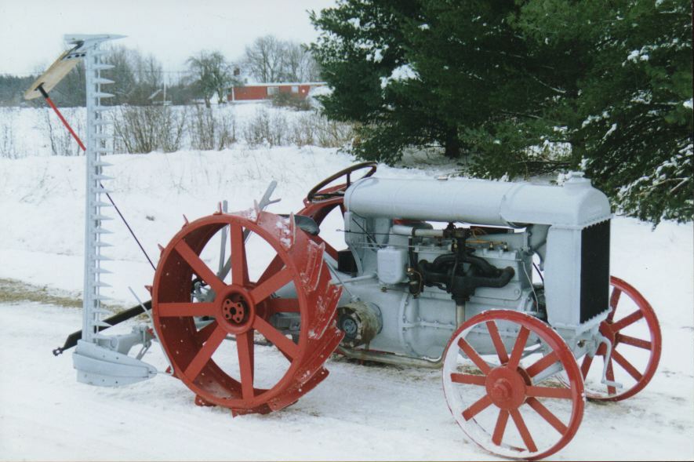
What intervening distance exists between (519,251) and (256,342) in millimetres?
1763

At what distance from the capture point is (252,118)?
15812 millimetres

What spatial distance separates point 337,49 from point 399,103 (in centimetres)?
119

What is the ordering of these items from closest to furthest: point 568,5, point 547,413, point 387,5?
point 547,413, point 568,5, point 387,5

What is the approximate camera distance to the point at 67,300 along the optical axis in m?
7.64

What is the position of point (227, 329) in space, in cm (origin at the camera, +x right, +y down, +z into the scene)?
(-69, 56, 474)

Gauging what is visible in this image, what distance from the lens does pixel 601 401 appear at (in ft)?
16.2

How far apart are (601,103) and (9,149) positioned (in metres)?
11.3

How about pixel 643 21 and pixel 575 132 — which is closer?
pixel 643 21

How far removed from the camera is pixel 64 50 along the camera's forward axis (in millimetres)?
4945

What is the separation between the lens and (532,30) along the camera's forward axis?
7.90m

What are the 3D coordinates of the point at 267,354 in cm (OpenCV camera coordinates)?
(-58, 90, 600)

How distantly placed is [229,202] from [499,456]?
7897 millimetres

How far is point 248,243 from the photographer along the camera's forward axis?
9.30 meters

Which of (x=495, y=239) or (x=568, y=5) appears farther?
(x=568, y=5)

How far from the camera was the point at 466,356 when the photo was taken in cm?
449

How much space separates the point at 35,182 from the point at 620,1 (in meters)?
9.49

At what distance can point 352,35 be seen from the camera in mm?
11375

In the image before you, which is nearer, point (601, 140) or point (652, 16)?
point (652, 16)

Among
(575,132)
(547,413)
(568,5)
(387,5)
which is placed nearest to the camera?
(547,413)

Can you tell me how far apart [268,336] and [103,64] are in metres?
1.87

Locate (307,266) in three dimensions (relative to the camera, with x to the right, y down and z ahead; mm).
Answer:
(-220, 194, 4531)

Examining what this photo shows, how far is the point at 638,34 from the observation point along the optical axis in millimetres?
4426
